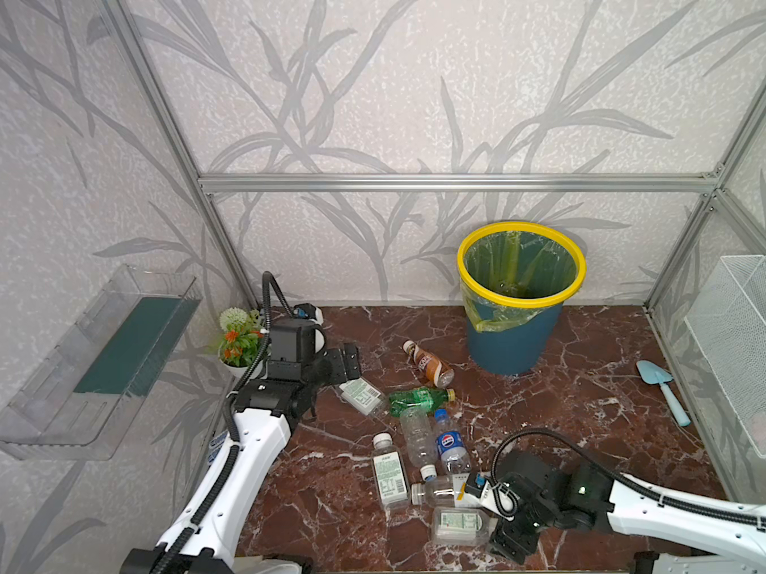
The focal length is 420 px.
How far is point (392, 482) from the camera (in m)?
0.856
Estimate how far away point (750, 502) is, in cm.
46.5
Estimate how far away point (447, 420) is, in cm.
100.2
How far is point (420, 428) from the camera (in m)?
0.924
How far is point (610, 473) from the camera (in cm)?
55.4
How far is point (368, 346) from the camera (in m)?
1.142
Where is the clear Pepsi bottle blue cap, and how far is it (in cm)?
(450, 442), 89.5 cm
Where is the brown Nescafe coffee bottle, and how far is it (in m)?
(430, 370), 1.028 m
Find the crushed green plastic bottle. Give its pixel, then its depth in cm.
(418, 396), 99.6 cm
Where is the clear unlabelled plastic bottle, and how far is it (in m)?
(418, 424), 0.928 m
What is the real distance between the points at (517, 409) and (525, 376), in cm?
10.4
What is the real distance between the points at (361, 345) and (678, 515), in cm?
84.3
